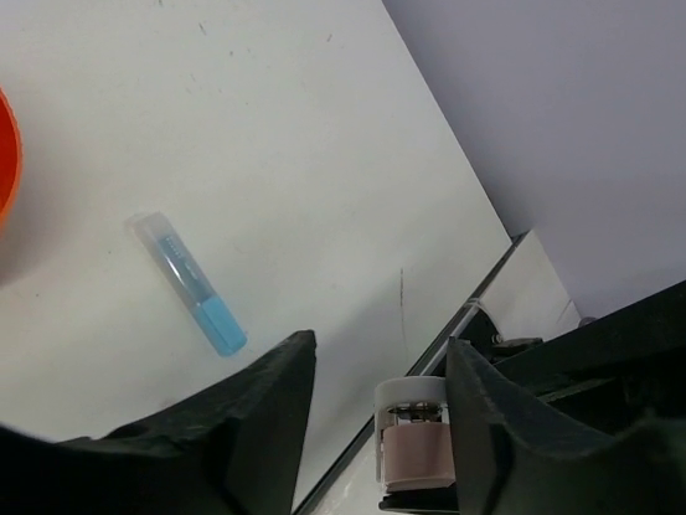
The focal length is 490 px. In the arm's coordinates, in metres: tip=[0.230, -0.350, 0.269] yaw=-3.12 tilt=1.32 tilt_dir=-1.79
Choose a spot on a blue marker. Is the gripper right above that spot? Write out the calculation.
Blue marker: pixel (153, 228)
Where the gripper would land: (133, 408)
Error right in the picture ≈ -0.011 m, ignoring height (the point only appears right of the landing spot because of the viewpoint)
Error up in the picture ≈ 0.125 m
Picture right, in the arm's axes = (cos(yaw), sin(yaw)) = (cos(-3.12), sin(-3.12)) = (-1.000, -0.022)
Picture up, in the arm's axes = (-sin(yaw), cos(yaw)) = (0.022, -1.000)
Move = error right · picture right + error up · picture up = -0.011 · (-1.000, -0.022) + 0.125 · (0.022, -1.000) = (0.014, -0.125) m
New position = tip + move = (0.230, -0.350) + (0.014, -0.125) = (0.244, -0.475) m
Distance to move = √(0.014² + (-0.125)²) = 0.126 m
Lined up (within 0.02 m)? 0.126 ≥ 0.02, so no
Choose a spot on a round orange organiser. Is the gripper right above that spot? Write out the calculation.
Round orange organiser: pixel (9, 133)
Where the gripper would land: (133, 408)
Error right in the picture ≈ -0.102 m
Error up in the picture ≈ 0.114 m
Picture right, in the arm's axes = (cos(yaw), sin(yaw)) = (cos(-3.12), sin(-3.12)) = (-1.000, -0.022)
Picture up, in the arm's axes = (-sin(yaw), cos(yaw)) = (0.022, -1.000)
Move = error right · picture right + error up · picture up = -0.102 · (-1.000, -0.022) + 0.114 · (0.022, -1.000) = (0.105, -0.112) m
New position = tip + move = (0.230, -0.350) + (0.105, -0.112) = (0.335, -0.462) m
Distance to move = √(0.105² + (-0.112)²) = 0.154 m
Lined up (within 0.02 m)? 0.154 ≥ 0.02, so no
